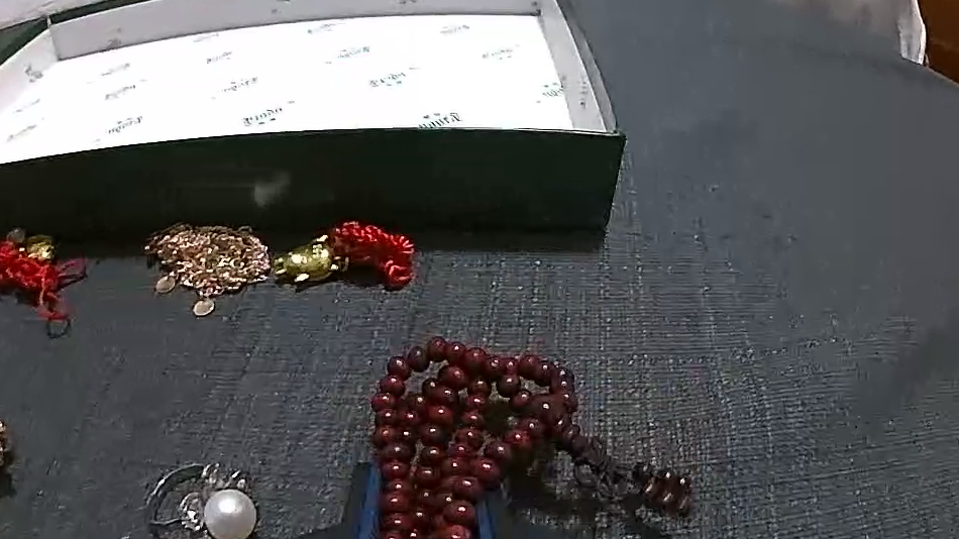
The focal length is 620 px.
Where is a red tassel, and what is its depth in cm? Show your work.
Position in the image: (368, 247)
Edges: (336, 225), (413, 272)
Size in the image = √((413 − 336)² + (272 − 225)²) = 90 px
True size ≈ 2.6 cm
Depth = focal length × true size ÷ size in the image = 620 × 2.6 ÷ 90 = 17.9 cm
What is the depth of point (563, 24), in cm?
25.4
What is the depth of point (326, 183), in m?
0.181
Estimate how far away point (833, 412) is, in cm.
13.6
